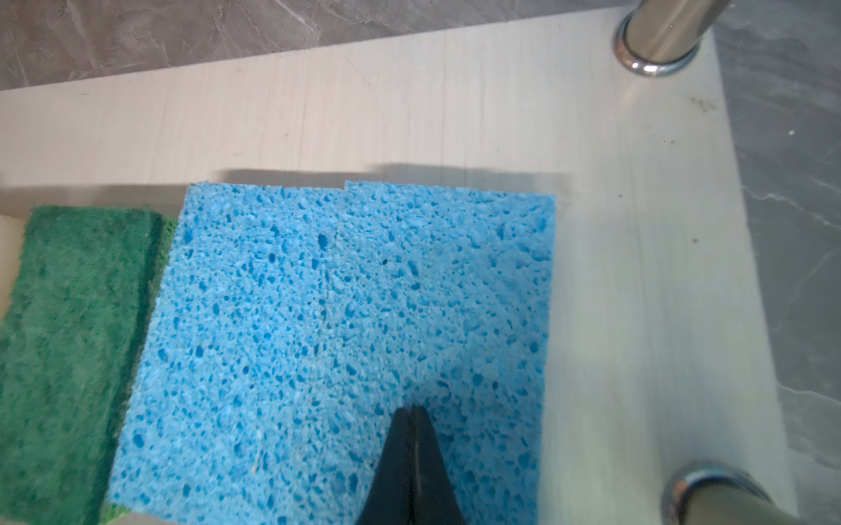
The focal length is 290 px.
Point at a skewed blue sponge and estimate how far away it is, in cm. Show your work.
Position in the image: (355, 303)
Endpoints: (146, 344), (542, 369)
Size in the image = √((542 - 146)² + (369 - 344)²) = 397 px
Physical size ≈ 14.7 cm
Depth = focal length · physical size / size in the image = 290 · 14.7 / 397 = 10.7 cm
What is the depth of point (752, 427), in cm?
9.3
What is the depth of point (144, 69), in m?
0.270
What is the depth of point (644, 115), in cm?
11.7
